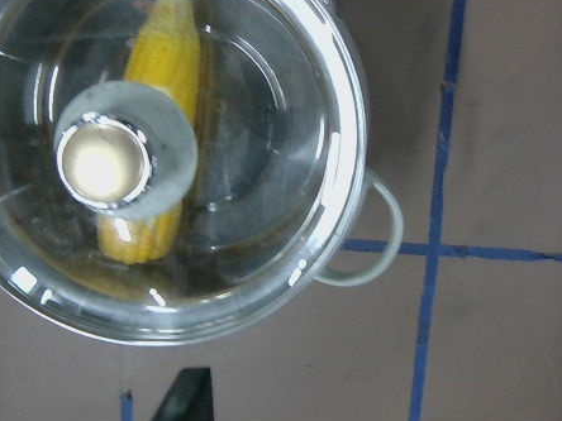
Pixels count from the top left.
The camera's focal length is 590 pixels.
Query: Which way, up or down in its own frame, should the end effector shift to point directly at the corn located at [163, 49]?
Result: up
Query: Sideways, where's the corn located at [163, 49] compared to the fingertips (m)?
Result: 0.125 to the left
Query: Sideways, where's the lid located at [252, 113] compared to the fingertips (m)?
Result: 0.078 to the left
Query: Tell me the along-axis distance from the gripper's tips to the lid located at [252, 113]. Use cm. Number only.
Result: 26.3
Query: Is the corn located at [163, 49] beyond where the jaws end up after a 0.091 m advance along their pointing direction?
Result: Yes
